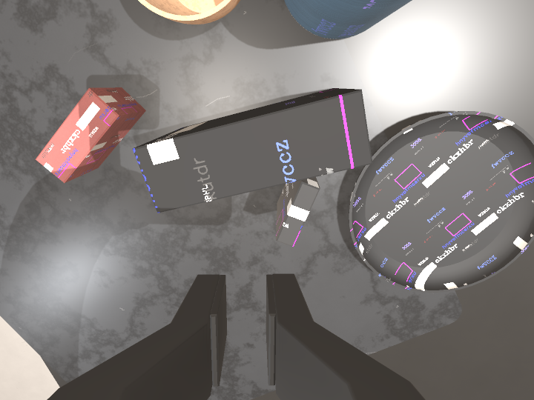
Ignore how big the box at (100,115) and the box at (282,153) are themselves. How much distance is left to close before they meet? about 2.8 cm
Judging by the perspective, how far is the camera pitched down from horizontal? about 70 deg
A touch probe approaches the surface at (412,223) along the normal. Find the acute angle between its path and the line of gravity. about 0 deg
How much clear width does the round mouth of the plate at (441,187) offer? about 13.5 cm
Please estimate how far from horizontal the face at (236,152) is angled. about 0 deg
